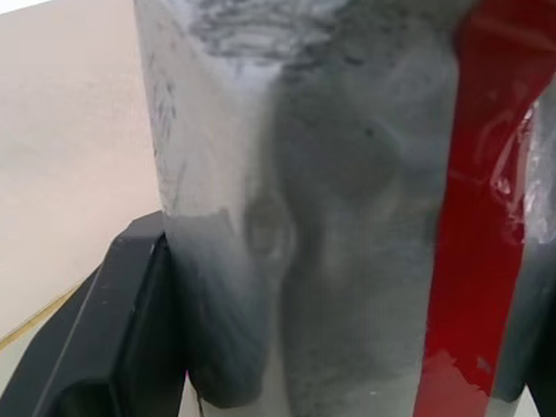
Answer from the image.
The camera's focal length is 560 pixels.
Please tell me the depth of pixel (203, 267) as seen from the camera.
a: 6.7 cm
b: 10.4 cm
a
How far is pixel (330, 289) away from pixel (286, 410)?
2.0 cm
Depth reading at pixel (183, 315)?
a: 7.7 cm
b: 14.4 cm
a
